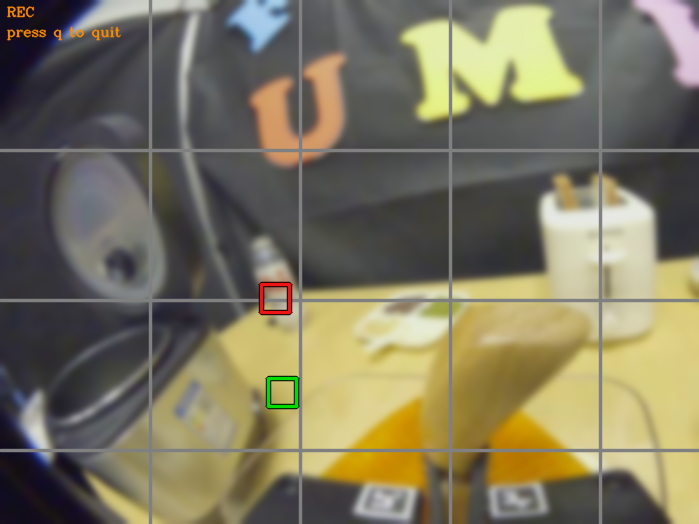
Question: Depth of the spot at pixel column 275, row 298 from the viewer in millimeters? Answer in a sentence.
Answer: The camera is separated from the spot at pixel column 275, row 298 by 583 mm.

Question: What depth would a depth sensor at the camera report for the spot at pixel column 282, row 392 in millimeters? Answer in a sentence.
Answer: The spot at pixel column 282, row 392 sits 410 mm from the camera.

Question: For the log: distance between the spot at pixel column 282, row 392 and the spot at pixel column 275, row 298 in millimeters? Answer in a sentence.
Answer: Going straight from the spot at pixel column 282, row 392 to the spot at pixel column 275, row 298 covers 216 mm.

